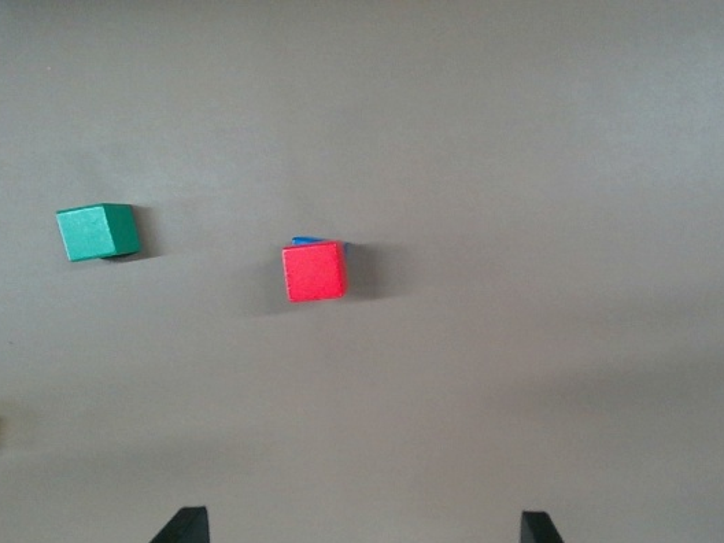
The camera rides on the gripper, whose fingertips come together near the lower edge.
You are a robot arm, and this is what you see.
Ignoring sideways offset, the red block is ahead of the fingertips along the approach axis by 327 mm.
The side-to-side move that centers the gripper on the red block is 68 mm to the left.
